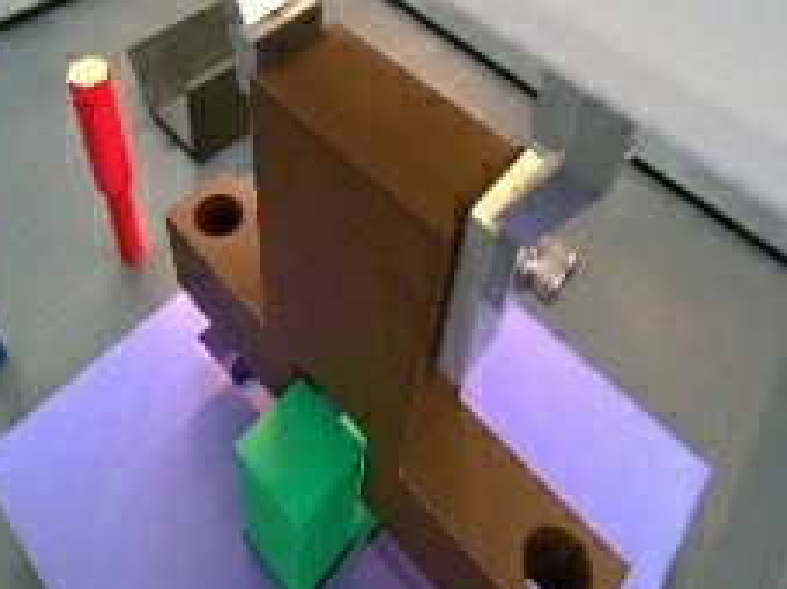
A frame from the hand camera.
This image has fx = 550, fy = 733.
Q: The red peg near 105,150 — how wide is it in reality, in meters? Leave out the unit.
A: 0.020
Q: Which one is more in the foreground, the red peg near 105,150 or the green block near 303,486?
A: green block
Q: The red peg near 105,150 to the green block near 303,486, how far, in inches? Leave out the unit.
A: 8.4
